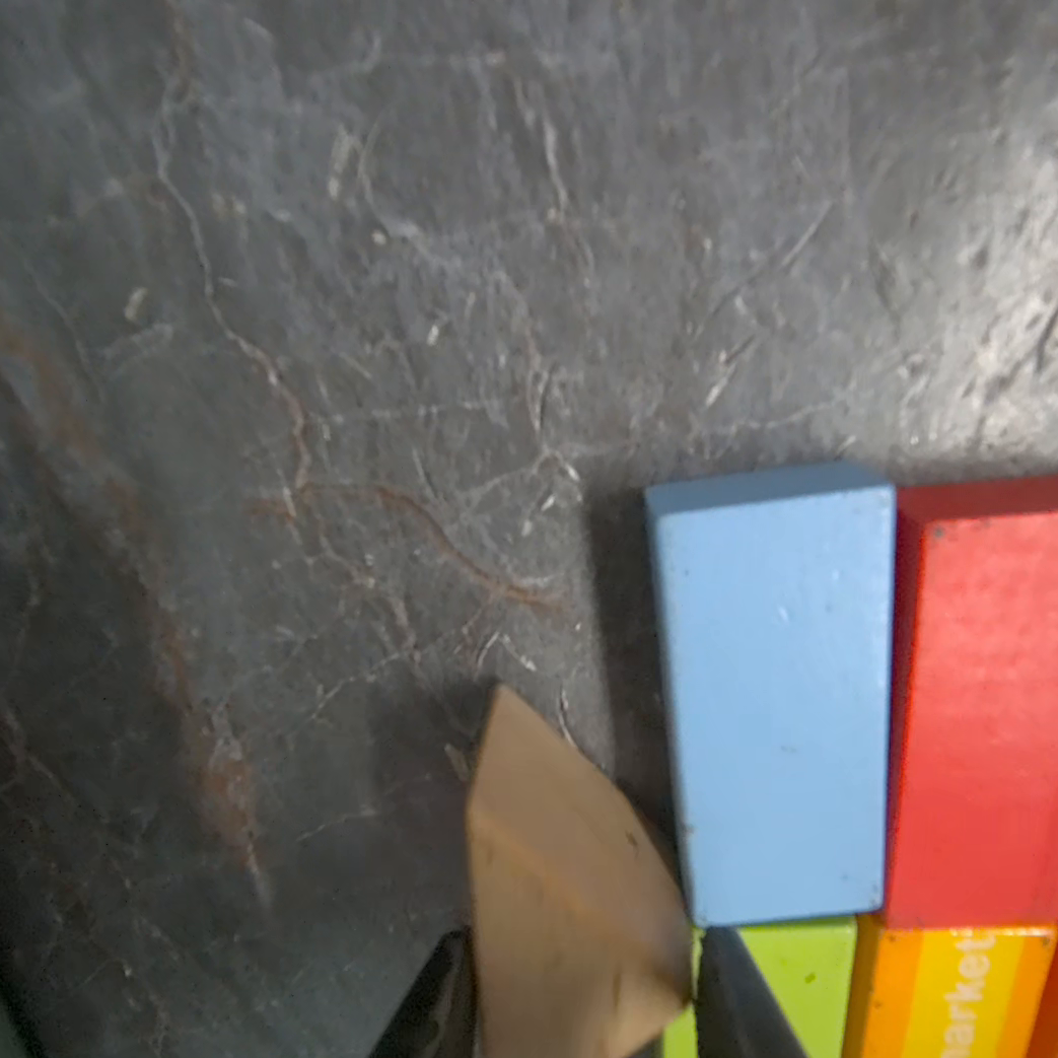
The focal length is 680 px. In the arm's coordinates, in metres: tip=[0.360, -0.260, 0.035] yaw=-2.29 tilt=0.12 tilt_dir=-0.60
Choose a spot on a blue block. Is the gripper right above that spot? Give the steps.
Blue block: pixel (771, 683)
Where the gripper would land: (585, 974)
Offset right in the picture ≈ 0.024 m
Offset up in the picture ≈ 0.040 m
Picture right, in the arm's axes = (cos(yaw), sin(yaw)) = (cos(-2.29), sin(-2.29)) = (-0.659, -0.752)
Picture up, in the arm's axes = (-sin(yaw), cos(yaw)) = (0.752, -0.659)
Move = offset right × picture right + offset up × picture up = 0.024 × (-0.659, -0.752) + 0.040 × (0.752, -0.659) = (0.014, -0.044) m
Target = tip + move = (0.360, -0.260) + (0.014, -0.044) = (0.374, -0.304) m
Distance to move = √(0.014² + (-0.044)²) = 0.046 m
Lined up (within 0.02 m)? 0.046 ≥ 0.02, so no
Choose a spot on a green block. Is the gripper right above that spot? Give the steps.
Green block: pixel (803, 979)
Where the gripper would land: (585, 974)
Offset right in the picture ≈ 0.033 m
Offset up in the picture ≈ -0.009 m
Picture right, in the arm's axes = (cos(yaw), sin(yaw)) = (cos(-2.29), sin(-2.29)) = (-0.659, -0.752)
Picture up, in the arm's axes = (-sin(yaw), cos(yaw)) = (0.752, -0.659)
Move = offset right × picture right + offset up × picture up = 0.033 × (-0.659, -0.752) + (-0.009) × (0.752, -0.659) = (-0.029, -0.019) m
Target = tip + move = (0.360, -0.260) + (-0.029, -0.019) = (0.331, -0.279) m
Distance to move = √((-0.029)² + (-0.019)²) = 0.035 m
Lined up (within 0.02 m)? 0.035 ≥ 0.02, so no
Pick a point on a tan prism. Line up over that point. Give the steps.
Tan prism: pixel (550, 843)
Where the gripper would land: (585, 974)
Offset right in the picture ≈ -0.006 m
Offset up in the picture ≈ 0.019 m
Picture right, in the arm's axes = (cos(yaw), sin(yaw)) = (cos(-2.29), sin(-2.29)) = (-0.659, -0.752)
Picture up, in the arm's axes = (-sin(yaw), cos(yaw)) = (0.752, -0.659)
Move = offset right × picture right + offset up × picture up = -0.006 × (-0.659, -0.752) + 0.019 × (0.752, -0.659) = (0.018, -0.008) m
Target = tip + move = (0.360, -0.260) + (0.018, -0.008) = (0.378, -0.268) m
Distance to move = √(0.018² + (-0.008)²) = 0.01970 m
Lined up before moving (within 0.02 m)? 0.01970 < 0.02, so yes
